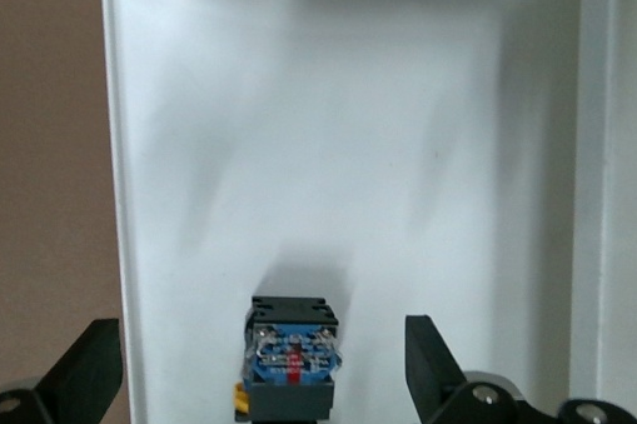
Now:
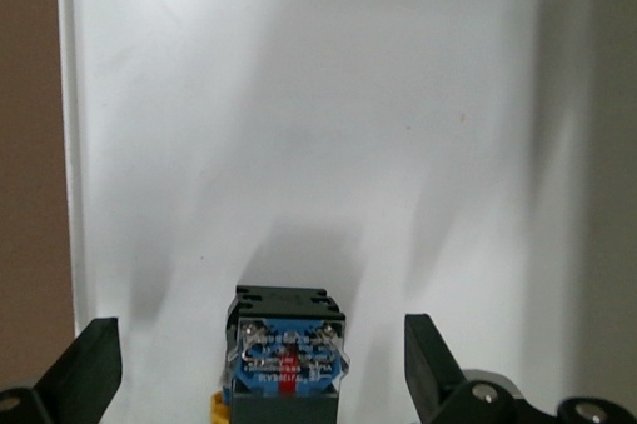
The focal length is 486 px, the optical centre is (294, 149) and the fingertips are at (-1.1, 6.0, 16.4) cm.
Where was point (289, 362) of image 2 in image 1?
[295, 357]
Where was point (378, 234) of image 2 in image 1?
[367, 253]
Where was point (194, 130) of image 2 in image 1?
[215, 172]
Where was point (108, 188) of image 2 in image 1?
[148, 219]
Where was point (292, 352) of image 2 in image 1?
[296, 350]
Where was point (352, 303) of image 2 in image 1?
[347, 309]
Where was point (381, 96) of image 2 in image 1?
[368, 139]
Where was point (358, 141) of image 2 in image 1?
[350, 177]
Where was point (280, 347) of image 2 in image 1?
[287, 346]
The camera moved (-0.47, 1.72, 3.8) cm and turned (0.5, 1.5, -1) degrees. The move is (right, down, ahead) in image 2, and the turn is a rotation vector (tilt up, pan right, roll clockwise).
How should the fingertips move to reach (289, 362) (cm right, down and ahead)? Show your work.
Same point in image 1: (295, 357)
Lens distortion: small, but the point shifts too little to triangulate reliably
Estimated depth ≈ 14.4 cm
Right of the camera = (x - centre x) * depth / focal length = (289 - 294) * 14.4 / 486 = -0.1 cm
Down from the camera = (y - centre y) * depth / focal length = (362 - 149) * 14.4 / 486 = 6.3 cm
From the fingertips = (right, down, depth) - fingertips = (-0.1, 6.3, 14.4) - (-1.1, 6.0, 16.4) = (1.0, 0.3, -2.0) cm
Is that point where the fingertips would close? yes
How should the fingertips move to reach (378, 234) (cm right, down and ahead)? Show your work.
Same point in image 1: (367, 253)
Lens distortion: small
Without the rotation = (367, 253) rotated by (-0.5, -1.5, 1) degrees = (352, 258)
Parallax in x = 352 - 378 = -26 px
Pixels from centre = 352 - 294 = 58 px
Depth = (focal length * move right - pixels from centre * move ahead) / parallax = (486 * (-0.47) - 58 * 3.8) / (-26) = (-228.42 - 220.4) / (-26) = -448.82 / (-26) = 17.3 cm
Right of the camera = (x - centre x) * depth / focal length = (378 - 294) * 17.3 / 486 = 3.0 cm
Down from the camera = (y - centre y) * depth / focal length = (234 - 149) * 17.3 / 486 = 3.0 cm
From the fingertips = (right, down, depth) - fingertips = (3.0, 3.0, 17.3) - (-1.1, 6.0, 16.4) = (4.1, -3.0, 0.9) cm
Is that point where the fingertips would close? no
